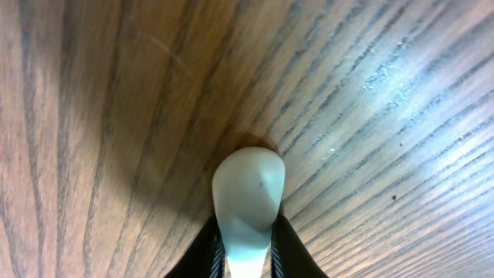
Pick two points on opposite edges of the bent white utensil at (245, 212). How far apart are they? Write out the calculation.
Real size ≈ 2.1 cm
Edges: (215, 206), (275, 218)
Apparent size = sqrt((275 - 215)^2 + (218 - 206)^2) = 61 px
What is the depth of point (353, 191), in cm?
8.6
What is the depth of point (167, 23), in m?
0.05
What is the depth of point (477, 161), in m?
0.08
